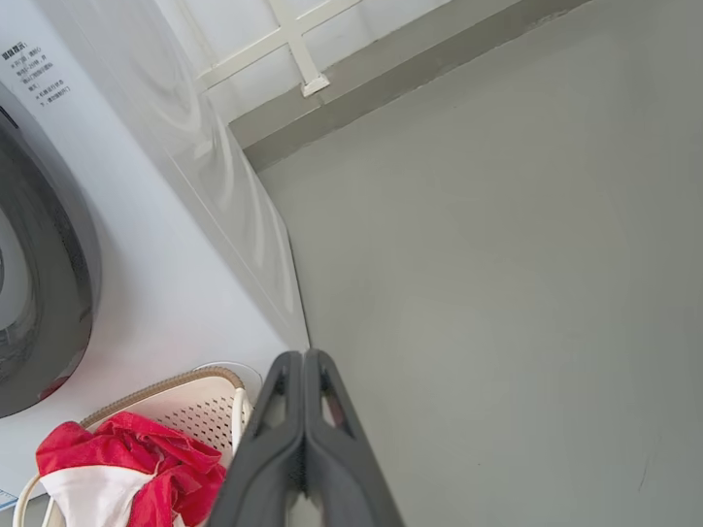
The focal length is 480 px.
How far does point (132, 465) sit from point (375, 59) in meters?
1.140

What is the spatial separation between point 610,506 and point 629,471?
3.9cm

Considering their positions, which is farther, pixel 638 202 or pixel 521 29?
pixel 521 29

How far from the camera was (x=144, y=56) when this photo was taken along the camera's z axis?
539 mm

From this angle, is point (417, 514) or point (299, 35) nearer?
point (417, 514)

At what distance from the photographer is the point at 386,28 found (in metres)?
1.408

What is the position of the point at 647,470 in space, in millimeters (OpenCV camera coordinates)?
(265, 186, 441)

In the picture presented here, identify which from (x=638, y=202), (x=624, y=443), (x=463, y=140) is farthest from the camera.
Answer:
(x=463, y=140)

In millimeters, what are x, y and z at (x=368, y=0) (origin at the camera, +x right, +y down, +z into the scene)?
(36, -680, 1355)

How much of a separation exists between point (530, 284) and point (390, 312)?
187 mm

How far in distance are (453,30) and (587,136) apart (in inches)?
20.83

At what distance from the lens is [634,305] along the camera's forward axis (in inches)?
22.78

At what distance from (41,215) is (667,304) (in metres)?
0.636

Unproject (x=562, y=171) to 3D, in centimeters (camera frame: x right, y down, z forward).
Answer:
(31.9, -13.8, 80.5)

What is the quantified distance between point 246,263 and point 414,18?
1.107 metres

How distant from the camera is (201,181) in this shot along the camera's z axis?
0.535 meters

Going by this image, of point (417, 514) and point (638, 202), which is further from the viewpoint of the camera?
point (638, 202)

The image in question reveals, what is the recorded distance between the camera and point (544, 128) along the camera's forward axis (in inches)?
35.83

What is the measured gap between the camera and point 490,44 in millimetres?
1232

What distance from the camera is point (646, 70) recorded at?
3.020 ft

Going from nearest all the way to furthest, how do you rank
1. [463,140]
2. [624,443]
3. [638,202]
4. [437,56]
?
1. [624,443]
2. [638,202]
3. [463,140]
4. [437,56]

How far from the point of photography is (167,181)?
1.431ft

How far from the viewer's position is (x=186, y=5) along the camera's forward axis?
1.215 m
